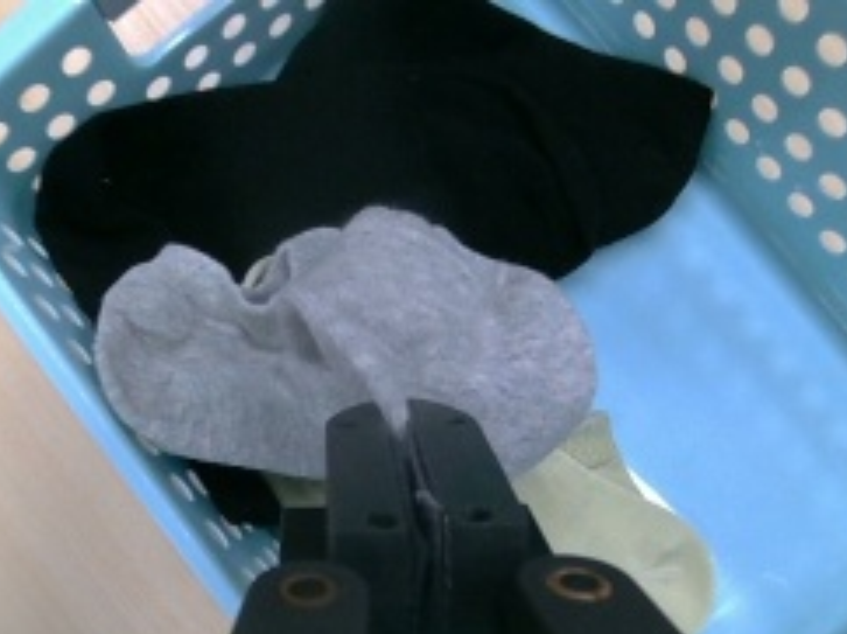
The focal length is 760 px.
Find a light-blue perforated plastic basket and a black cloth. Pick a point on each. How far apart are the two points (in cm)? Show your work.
Light-blue perforated plastic basket: pixel (831, 317), depth ≈ 25.2 cm
Black cloth: pixel (435, 113), depth ≈ 25.2 cm
Offset in the image plane ≈ 14.8 cm
Depth offset = 25.2 - 25.2 = 0.0 cm
Total distance = √(offset in the image plane² + depth offset²) = √(14.8² + 0.0²) = 14.8 cm
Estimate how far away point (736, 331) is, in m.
0.255
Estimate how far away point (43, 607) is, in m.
0.268
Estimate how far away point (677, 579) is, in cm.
24.6
